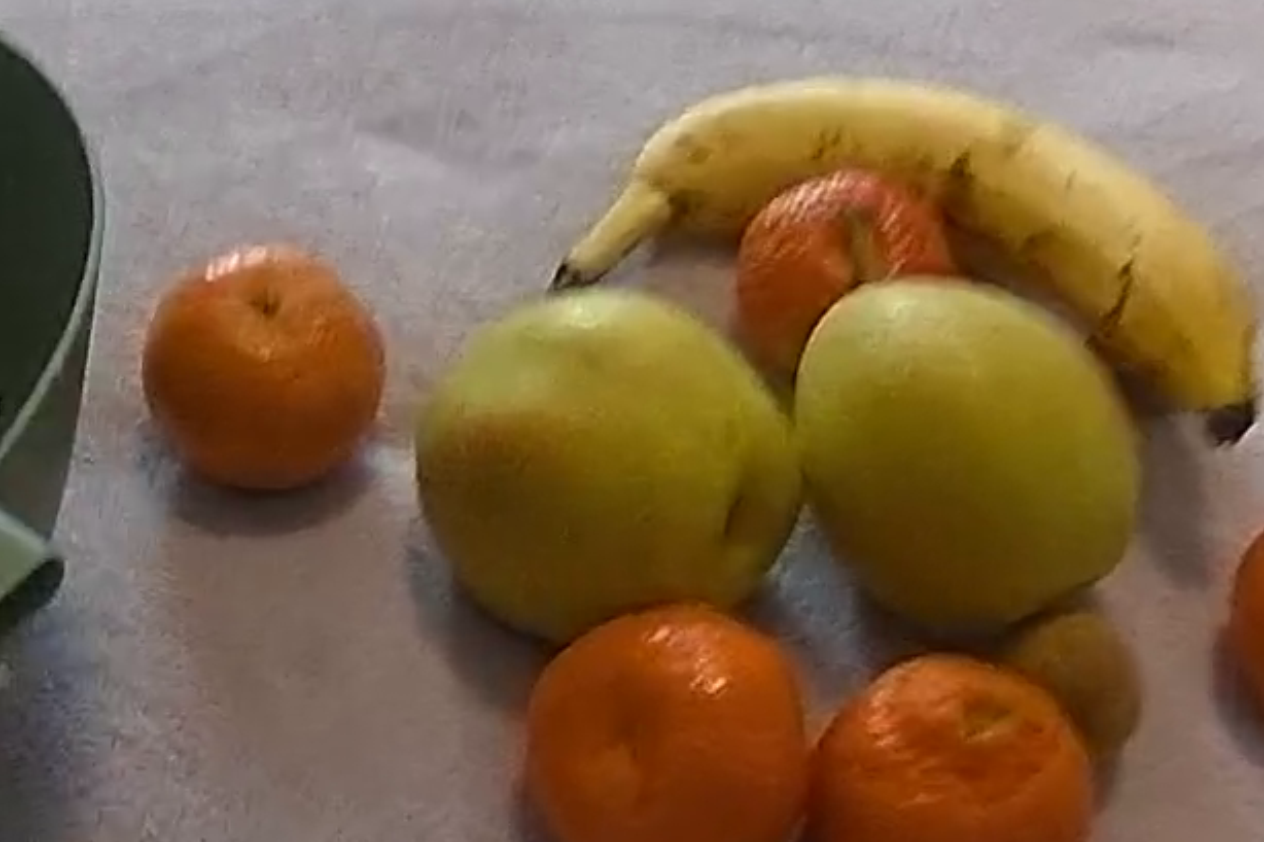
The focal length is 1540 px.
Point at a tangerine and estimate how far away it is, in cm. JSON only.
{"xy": [659, 779], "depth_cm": 23.0}
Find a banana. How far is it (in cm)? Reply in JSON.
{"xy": [1083, 221], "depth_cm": 30.2}
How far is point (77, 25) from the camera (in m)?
0.395
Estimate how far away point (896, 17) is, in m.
0.418
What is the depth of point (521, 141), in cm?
37.1
